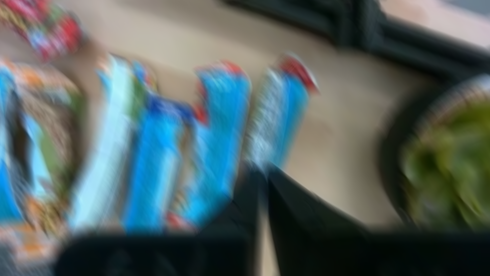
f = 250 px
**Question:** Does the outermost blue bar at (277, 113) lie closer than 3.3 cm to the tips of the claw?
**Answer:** no

